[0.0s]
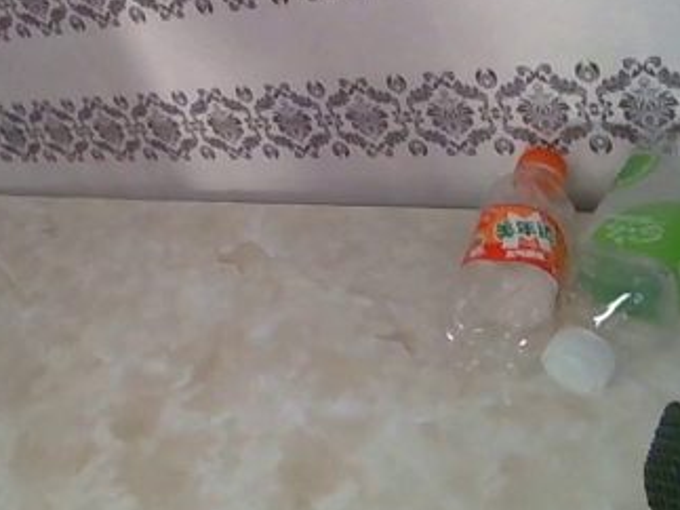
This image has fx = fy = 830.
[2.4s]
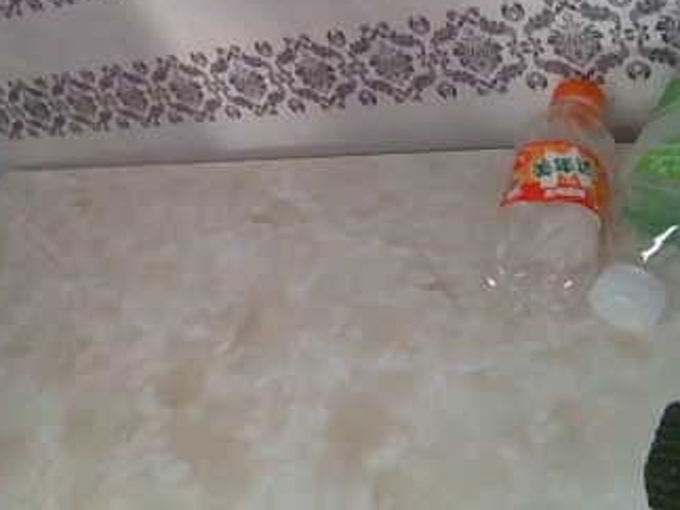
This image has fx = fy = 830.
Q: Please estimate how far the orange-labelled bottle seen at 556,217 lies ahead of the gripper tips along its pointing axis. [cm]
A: 29.7cm
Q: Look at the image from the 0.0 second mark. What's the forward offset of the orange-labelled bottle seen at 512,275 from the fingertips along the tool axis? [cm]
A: 29.9cm
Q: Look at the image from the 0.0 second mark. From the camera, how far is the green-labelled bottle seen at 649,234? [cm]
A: 42.6cm
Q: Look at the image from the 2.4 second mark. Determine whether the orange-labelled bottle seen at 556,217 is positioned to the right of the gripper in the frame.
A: Yes
